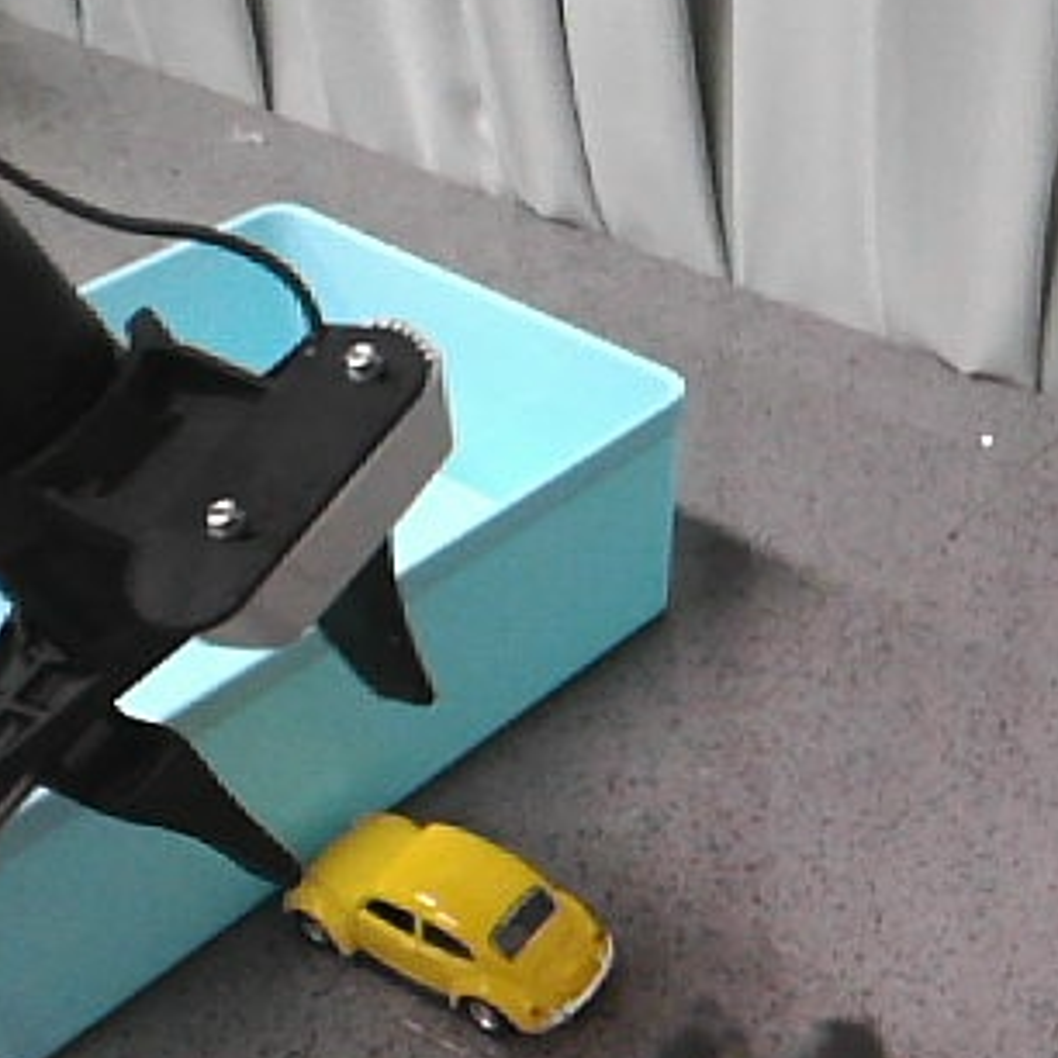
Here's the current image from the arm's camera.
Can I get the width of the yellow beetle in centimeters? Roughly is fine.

roughly 5 centimetres

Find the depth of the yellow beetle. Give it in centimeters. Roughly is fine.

That's 51 centimetres.

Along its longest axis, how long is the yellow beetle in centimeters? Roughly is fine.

10 centimetres or so.

